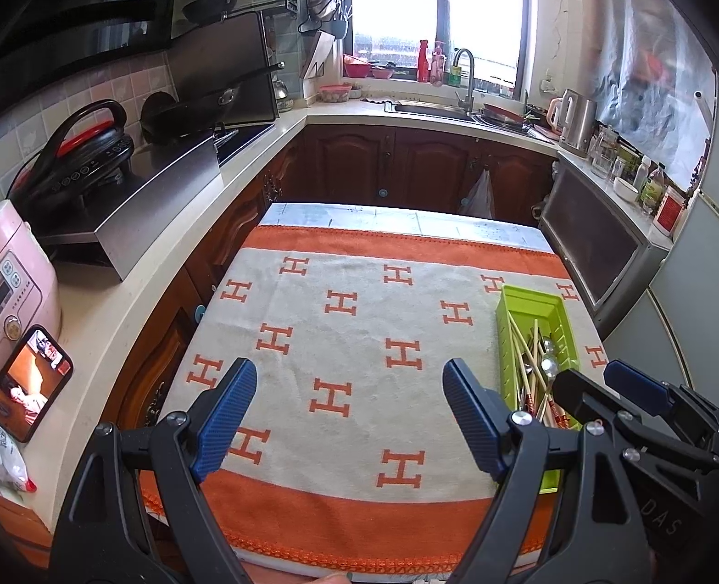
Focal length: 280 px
Depth estimate for the lime-green tray seen at (531, 303), please. A rough figure will do.
Estimated at 39 centimeters.
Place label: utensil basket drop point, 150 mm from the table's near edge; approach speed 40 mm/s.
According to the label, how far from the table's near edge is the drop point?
150 mm
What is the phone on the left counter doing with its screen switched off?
The phone's screen is not off; it is lit and showing a picture.
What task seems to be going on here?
Probably handling or sorting chopsticks and spoons
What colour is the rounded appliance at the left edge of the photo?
Pink
How far off is the spot at (580, 215) from whoever took this picture? A rough figure will do.
The spot at (580, 215) sits about 80 centimeters away.
